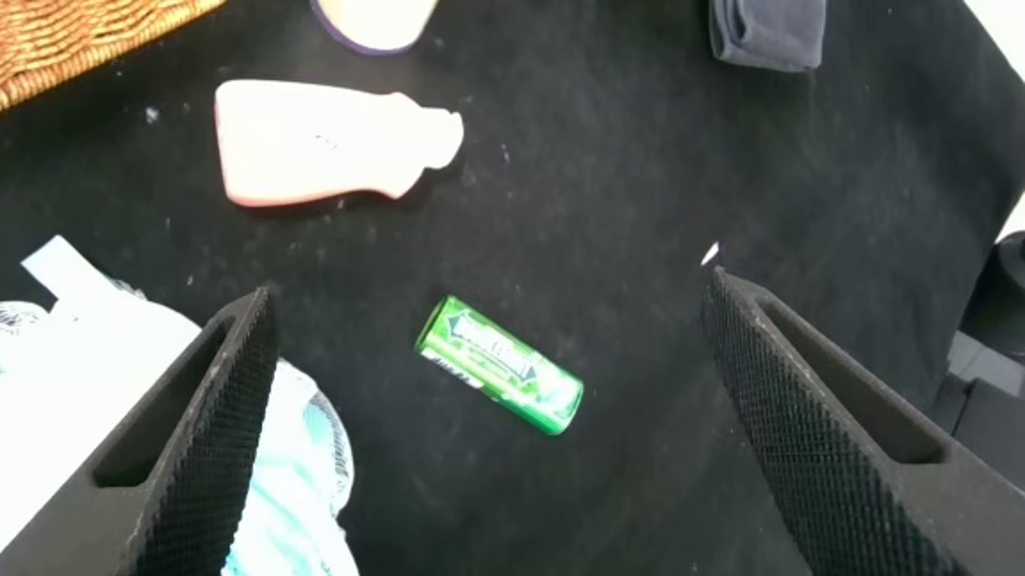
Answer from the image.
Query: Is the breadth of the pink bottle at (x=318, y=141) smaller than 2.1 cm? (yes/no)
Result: no
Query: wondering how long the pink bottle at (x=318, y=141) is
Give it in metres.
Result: 0.113 m
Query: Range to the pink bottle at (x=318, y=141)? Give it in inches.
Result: 9.8 in
